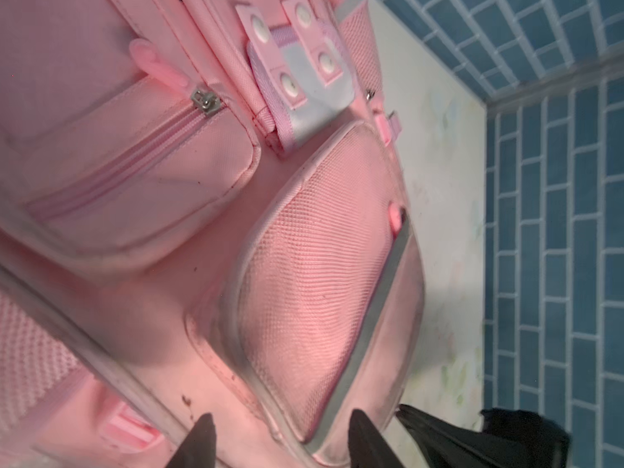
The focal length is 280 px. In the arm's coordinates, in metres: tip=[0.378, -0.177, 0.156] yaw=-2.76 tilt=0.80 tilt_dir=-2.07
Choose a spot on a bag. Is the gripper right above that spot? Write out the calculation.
Bag: pixel (144, 158)
Where the gripper would land: (208, 377)
Error right in the image: about -0.025 m
Error up in the image: about 0.096 m
Image right, in the arm's axes = (cos(yaw), sin(yaw)) = (cos(-2.76), sin(-2.76)) = (-0.928, -0.372)
Image up, in the arm's axes = (-sin(yaw), cos(yaw)) = (0.372, -0.928)
Move = error right * image right + error up * image up = -0.025 * (-0.928, -0.372) + 0.096 * (0.372, -0.928) = (0.059, -0.080) m
Goal = tip + move = (0.378, -0.177) + (0.059, -0.080) = (0.437, -0.257) m
Length of the move = sqrt(0.059^2 + (-0.080)^2) = 0.099 m
Lined up (within 0.02 m)? 0.099 >= 0.02, so no
